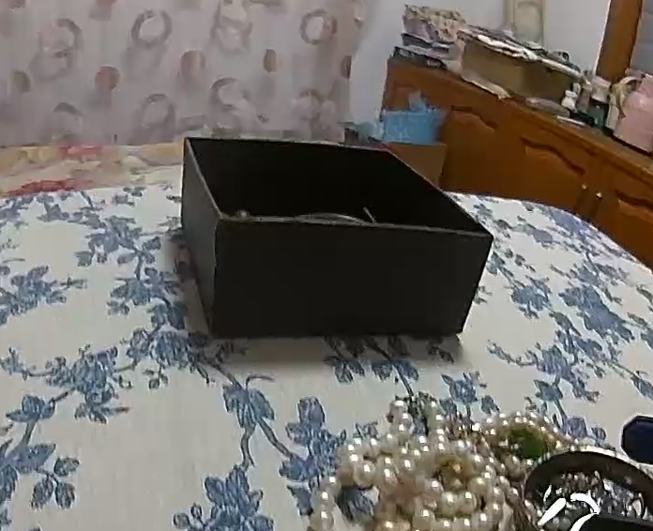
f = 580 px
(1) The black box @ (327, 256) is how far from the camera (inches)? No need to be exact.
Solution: about 10 inches
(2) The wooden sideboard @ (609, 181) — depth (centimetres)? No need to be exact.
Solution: about 147 centimetres
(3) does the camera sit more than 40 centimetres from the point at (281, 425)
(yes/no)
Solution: no
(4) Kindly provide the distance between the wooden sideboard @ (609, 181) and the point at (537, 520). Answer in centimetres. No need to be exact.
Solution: about 152 centimetres
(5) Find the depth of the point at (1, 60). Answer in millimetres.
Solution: about 1712 millimetres
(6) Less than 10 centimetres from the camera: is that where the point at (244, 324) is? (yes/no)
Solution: no
